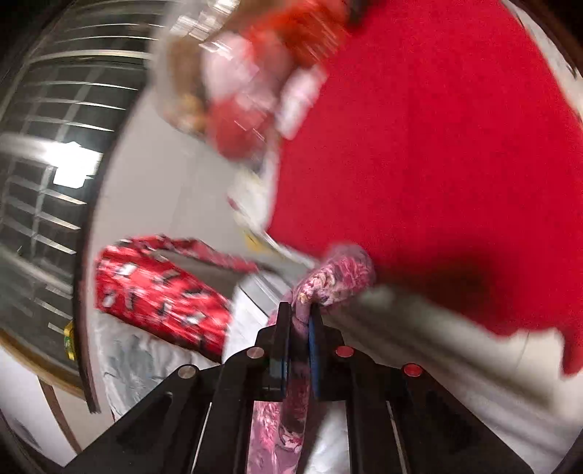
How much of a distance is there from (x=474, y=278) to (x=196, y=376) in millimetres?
139

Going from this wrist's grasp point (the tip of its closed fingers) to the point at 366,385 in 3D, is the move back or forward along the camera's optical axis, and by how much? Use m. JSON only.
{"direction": "back", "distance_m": 0.072}

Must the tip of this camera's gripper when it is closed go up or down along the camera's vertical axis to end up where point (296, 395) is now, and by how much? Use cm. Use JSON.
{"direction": "down", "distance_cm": 3.7}

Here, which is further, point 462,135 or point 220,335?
point 220,335

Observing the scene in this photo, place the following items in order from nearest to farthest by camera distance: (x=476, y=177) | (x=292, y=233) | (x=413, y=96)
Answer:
(x=476, y=177) < (x=413, y=96) < (x=292, y=233)

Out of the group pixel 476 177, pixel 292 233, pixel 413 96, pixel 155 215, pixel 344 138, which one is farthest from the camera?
pixel 155 215

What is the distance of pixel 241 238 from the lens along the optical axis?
668mm

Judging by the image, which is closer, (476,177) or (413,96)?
(476,177)

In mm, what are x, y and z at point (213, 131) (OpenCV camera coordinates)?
(-159, -230, 374)

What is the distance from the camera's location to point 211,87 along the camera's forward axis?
1.033 feet

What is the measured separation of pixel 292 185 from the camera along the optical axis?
0.296m

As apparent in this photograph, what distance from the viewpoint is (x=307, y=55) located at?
0.274m

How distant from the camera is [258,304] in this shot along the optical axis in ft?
0.918

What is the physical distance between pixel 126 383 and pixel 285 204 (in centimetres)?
43.1

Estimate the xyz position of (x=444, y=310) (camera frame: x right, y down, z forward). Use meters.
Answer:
(0.094, 0.039, 0.114)

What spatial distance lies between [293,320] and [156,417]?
7.7 centimetres

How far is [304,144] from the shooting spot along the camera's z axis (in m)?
0.285

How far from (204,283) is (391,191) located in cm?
36.5

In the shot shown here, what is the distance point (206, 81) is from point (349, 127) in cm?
31.1

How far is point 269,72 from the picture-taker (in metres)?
0.295

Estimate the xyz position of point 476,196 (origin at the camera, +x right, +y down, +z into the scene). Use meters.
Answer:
(0.106, -0.030, 0.096)

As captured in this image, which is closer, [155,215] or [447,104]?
[447,104]

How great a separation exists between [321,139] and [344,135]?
44mm

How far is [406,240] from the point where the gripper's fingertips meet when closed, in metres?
0.086

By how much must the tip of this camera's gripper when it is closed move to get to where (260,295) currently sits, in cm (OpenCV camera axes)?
(-4.7, 2.7, 16.4)

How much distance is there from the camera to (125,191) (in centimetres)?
49.9

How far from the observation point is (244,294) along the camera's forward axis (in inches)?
12.66
